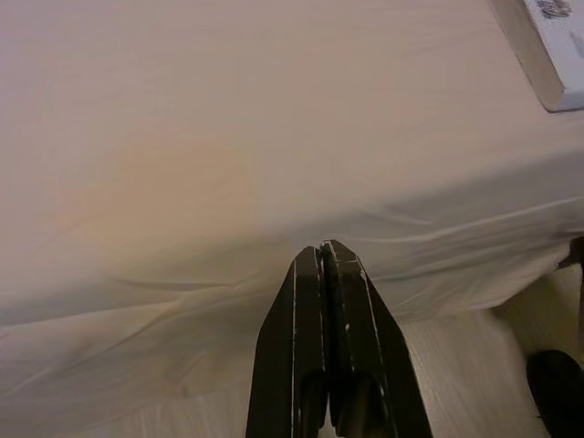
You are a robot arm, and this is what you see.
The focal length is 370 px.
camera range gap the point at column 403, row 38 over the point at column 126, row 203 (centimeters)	3.0
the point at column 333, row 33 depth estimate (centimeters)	21.6
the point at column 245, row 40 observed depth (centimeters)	21.8
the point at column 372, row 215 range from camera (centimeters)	18.0
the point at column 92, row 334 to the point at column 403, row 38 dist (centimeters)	22.9
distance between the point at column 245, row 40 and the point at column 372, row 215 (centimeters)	12.8
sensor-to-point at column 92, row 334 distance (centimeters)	18.6
